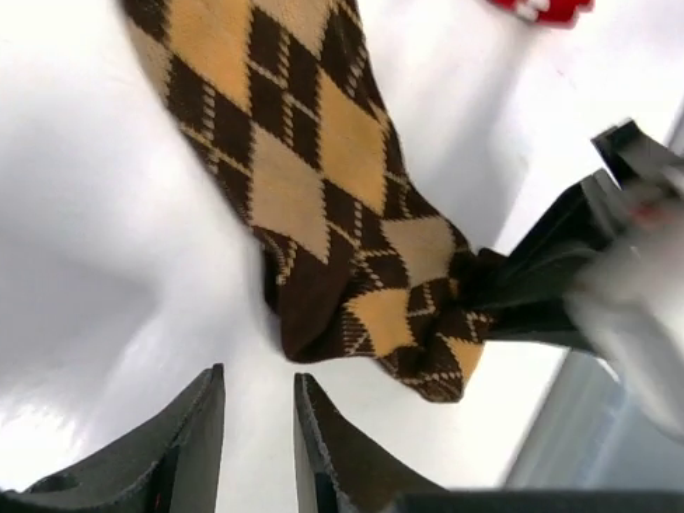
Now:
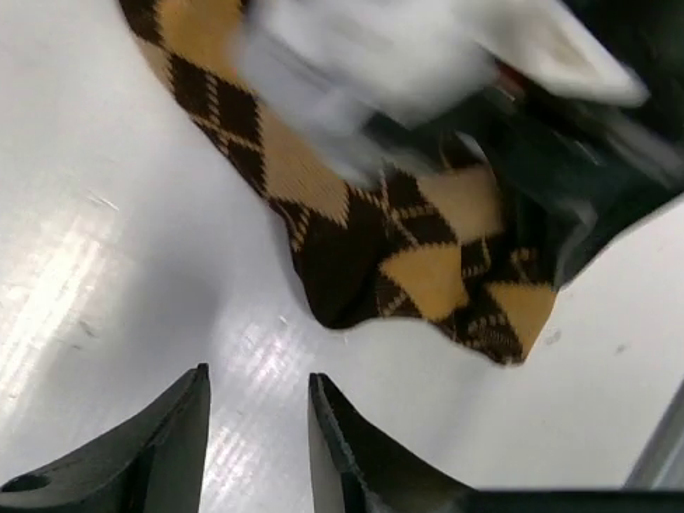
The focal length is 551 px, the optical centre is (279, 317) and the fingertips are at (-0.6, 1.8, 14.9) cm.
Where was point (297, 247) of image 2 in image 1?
[282, 279]
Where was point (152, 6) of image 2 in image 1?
out of view
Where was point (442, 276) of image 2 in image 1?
[396, 317]
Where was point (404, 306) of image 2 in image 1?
[364, 345]
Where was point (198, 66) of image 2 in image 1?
[197, 73]
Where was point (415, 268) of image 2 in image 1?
[376, 309]
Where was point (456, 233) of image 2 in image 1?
[411, 276]
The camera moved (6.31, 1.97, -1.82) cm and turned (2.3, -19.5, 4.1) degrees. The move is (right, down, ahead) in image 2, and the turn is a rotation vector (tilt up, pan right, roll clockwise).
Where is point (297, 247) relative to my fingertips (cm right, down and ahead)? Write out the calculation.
Match in image 1: (282, 279)
Lens distortion: small
Corrected for the turn = (282, 279) rotated by (-2.3, 19.5, -4.1) degrees = (475, 293)
Disparity in x = 475 - 297 = 178 px
Pixels from centre = 475 - 279 = 196 px
Depth = (focal length × move right - pixels from centre × move ahead) / disparity = (551 × 6.31 - 196 × (-1.82)) / 178 = (3476.81 - (-356.72)) / 178 = 3833.53 / 178 = 21.5 cm
Right of the camera = (x - centre x) × depth / focal length = (297 - 279) × 21.5 / 551 = 0.7 cm
Down from the camera = (y - centre y) × depth / focal length = (247 - 317) × 21.5 / 551 = -2.7 cm
Offset = (right, down, depth) - fingertips = (0.7, -2.7, 21.5) - (-0.6, 1.8, 14.9) = (1.3, -4.5, 6.6) cm
Would the fingertips close on that exact spot? no
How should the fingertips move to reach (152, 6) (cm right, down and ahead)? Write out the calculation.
Match in image 1: out of view, so can't triangulate
Depth ≈ 20.2 cm
Right of the camera ≈ -4.7 cm
Down from the camera ≈ -11.6 cm
Offset = (right, down, depth) - fingertips = (-4.7, -11.6, 20.2) - (-0.6, 1.8, 14.9) = (-4.1, -13.4, 5.3) cm
Would the fingertips close on that exact spot? no
